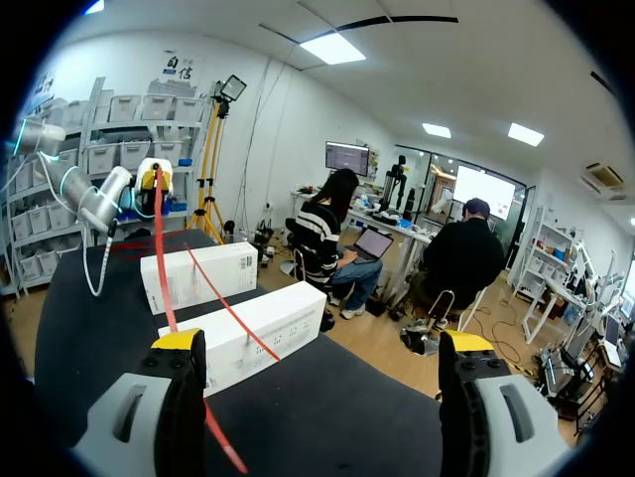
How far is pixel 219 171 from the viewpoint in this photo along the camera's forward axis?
2.230 metres

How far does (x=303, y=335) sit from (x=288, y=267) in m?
1.956

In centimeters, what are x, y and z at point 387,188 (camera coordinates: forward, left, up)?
(379.2, -124.0, 105.7)

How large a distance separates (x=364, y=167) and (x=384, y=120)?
114.20 inches

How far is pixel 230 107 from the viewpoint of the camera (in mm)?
1957

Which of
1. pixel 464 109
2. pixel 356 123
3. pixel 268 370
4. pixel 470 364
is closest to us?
pixel 470 364

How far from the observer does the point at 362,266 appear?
138.0 cm

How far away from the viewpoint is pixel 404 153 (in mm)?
5151

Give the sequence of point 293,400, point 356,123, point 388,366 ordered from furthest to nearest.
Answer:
point 356,123
point 388,366
point 293,400

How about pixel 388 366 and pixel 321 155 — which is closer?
pixel 388 366

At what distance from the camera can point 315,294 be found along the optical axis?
1.178 ft

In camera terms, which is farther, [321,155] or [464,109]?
[321,155]

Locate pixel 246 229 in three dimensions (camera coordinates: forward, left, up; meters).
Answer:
(2.879, 1.099, 0.208)

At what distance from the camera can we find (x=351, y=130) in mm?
3783

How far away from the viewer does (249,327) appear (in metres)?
0.254

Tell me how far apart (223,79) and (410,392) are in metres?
2.929

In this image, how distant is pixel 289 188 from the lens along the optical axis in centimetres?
322.0

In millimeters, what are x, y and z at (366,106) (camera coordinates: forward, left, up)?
(3561, -896, 2792)

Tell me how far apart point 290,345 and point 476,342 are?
32.0 cm

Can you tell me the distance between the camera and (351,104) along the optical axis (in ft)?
11.395

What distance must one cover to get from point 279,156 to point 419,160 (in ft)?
13.051

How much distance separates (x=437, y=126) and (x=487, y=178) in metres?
2.745

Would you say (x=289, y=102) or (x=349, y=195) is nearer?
(x=349, y=195)
